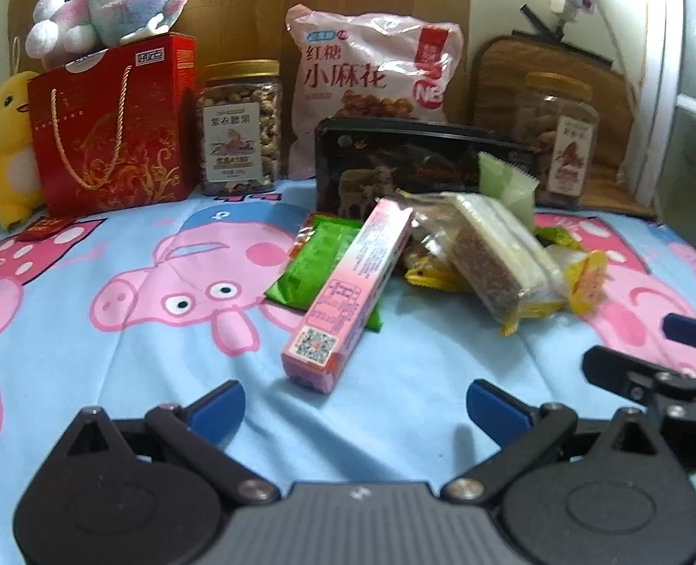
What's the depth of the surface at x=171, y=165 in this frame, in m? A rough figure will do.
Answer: 0.35 m, roughly.
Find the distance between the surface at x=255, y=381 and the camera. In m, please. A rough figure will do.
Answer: The surface at x=255, y=381 sits about 0.16 m away.
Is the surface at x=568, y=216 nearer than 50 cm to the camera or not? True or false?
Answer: true
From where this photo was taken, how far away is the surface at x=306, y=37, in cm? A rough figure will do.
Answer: Around 36 cm.
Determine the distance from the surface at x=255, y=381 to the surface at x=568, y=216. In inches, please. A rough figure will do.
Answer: About 16 in apart.
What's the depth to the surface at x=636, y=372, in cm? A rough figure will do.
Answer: It's roughly 11 cm from the lens.
